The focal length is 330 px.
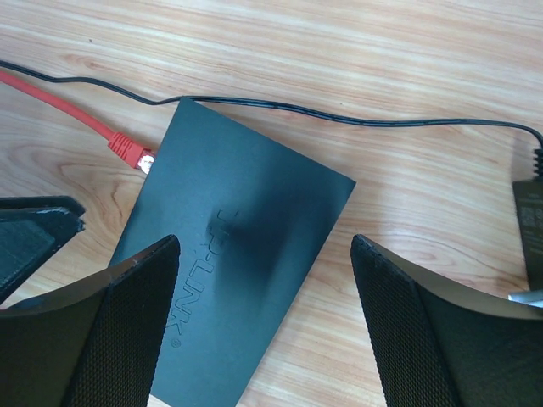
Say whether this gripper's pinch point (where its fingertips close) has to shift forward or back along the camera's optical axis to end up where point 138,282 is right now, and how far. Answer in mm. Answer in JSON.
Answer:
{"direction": "back", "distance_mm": 46}

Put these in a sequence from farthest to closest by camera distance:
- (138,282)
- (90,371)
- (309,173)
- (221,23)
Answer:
(221,23)
(309,173)
(138,282)
(90,371)

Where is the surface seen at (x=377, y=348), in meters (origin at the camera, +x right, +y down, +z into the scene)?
(0.040, 0.054, 0.120)

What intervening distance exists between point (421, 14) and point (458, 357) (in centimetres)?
17.1

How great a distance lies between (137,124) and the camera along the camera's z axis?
0.200 meters

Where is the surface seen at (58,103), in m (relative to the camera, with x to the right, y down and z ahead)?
(-0.126, -0.060, 0.195)

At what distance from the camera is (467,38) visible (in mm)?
169

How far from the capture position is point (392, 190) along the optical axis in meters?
0.181

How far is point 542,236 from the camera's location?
0.522 feet

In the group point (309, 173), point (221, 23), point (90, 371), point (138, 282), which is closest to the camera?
point (90, 371)

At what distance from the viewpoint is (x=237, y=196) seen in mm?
167

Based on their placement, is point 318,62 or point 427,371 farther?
point 318,62

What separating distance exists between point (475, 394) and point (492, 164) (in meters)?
0.142

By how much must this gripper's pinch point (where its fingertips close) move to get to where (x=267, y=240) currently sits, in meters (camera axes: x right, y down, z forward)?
(0.001, -0.001, 0.018)

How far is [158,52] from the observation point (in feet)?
0.636

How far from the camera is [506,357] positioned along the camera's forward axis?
56 millimetres

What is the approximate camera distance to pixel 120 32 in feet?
0.644

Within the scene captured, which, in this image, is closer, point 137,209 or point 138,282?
point 138,282

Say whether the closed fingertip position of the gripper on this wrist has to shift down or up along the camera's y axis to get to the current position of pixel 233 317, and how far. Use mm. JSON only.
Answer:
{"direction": "down", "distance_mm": 41}

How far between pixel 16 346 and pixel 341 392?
0.617ft

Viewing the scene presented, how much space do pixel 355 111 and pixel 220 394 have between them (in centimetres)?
17.3

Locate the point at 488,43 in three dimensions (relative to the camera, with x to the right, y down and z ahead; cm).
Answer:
(11.4, -8.2, 16.7)

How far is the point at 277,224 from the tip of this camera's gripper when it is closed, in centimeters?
1.9

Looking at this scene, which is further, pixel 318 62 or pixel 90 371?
pixel 318 62

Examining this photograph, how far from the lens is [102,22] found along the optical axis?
0.198m

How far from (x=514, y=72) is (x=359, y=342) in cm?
16.7

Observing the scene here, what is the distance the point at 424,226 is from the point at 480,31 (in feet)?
0.344
